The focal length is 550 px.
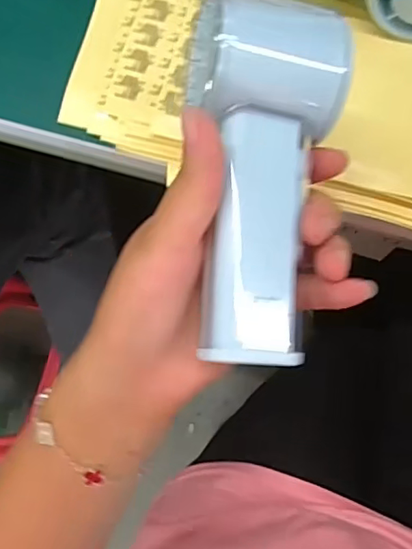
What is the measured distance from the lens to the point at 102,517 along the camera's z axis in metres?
0.255

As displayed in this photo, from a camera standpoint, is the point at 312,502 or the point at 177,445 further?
the point at 177,445

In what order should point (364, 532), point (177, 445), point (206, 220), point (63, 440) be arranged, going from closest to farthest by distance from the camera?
point (206, 220), point (63, 440), point (364, 532), point (177, 445)

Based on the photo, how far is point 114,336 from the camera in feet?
0.724

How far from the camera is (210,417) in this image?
58.3 centimetres

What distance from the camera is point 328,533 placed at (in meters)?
0.359

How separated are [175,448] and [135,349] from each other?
0.393 meters

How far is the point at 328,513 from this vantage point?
1.250ft

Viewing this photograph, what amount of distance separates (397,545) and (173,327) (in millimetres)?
263

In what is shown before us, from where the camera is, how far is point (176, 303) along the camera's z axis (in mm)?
222

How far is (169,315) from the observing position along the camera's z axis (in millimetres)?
222

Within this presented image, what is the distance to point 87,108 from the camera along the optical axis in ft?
1.074

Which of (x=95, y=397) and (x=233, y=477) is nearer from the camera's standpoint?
(x=95, y=397)

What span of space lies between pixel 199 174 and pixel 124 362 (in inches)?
3.20

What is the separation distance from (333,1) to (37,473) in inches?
11.38

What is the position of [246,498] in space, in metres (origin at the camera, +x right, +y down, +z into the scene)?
(0.031, 0.169, 0.407)

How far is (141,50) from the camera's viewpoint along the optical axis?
324 millimetres

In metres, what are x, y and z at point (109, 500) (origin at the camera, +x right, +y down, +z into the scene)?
(-0.044, 0.104, 0.252)

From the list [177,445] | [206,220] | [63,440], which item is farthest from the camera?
[177,445]

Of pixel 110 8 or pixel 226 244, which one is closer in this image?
pixel 226 244

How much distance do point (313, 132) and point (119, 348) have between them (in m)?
0.121

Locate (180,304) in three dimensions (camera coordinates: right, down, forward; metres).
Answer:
(-0.011, 0.012, 0.224)

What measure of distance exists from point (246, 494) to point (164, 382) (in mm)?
221
